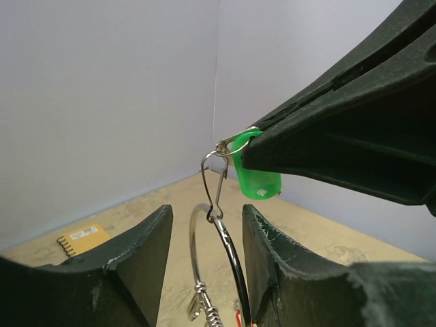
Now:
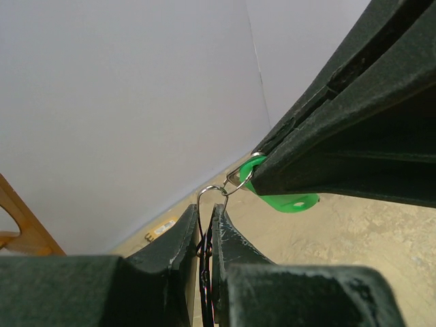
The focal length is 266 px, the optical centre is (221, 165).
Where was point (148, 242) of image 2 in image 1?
[59, 247]
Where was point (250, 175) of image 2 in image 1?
moved
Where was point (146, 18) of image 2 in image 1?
[123, 20]
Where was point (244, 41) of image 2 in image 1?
[207, 74]
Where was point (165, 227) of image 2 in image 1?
[85, 232]
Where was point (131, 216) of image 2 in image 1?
[44, 215]
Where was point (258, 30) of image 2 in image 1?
[221, 69]
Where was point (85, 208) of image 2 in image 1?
out of view
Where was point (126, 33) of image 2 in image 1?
[99, 26]
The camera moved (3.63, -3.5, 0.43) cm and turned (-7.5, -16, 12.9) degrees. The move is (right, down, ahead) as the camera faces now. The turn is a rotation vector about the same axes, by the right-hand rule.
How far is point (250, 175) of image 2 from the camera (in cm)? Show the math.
Match in image 1: it moved, so can't triangulate
Estimated depth ≈ 11.1 cm
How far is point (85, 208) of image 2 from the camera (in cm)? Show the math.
Match in image 1: out of view, so can't triangulate
Estimated depth ≈ 59.2 cm
